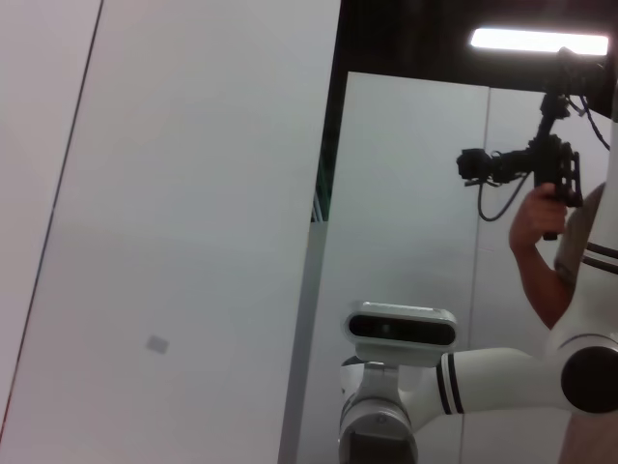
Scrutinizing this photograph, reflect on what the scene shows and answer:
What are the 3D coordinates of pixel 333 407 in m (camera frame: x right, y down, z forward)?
(0.073, 0.409, 1.395)

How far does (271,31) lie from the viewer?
95.1cm

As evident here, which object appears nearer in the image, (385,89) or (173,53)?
(173,53)

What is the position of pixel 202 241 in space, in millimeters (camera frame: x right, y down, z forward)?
(-145, 9, 849)

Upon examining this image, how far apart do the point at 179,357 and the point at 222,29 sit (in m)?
0.513

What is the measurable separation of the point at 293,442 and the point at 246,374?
25.98 inches

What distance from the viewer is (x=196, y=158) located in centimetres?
87.7

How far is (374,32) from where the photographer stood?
392.3 cm

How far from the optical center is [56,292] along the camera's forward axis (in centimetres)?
79.5

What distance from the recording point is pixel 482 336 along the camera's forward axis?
1.429 m

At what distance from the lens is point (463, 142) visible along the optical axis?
157.8 cm

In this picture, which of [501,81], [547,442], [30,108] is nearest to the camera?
[30,108]

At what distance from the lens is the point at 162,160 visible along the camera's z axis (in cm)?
86.6

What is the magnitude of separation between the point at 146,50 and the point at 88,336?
0.435 meters

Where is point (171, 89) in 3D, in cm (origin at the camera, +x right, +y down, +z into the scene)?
(-19.9, -22.0, 89.6)

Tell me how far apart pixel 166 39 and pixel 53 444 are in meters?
0.602

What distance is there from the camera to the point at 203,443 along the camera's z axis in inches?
30.95

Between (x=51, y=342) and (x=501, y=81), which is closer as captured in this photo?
(x=51, y=342)

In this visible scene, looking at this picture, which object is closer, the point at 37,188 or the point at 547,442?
the point at 37,188

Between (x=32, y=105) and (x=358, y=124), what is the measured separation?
39.22 inches

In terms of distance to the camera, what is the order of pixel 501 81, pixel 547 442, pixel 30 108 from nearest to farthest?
pixel 30 108 → pixel 547 442 → pixel 501 81

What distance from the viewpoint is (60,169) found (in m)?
0.829

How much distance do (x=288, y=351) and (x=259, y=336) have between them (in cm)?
4.6
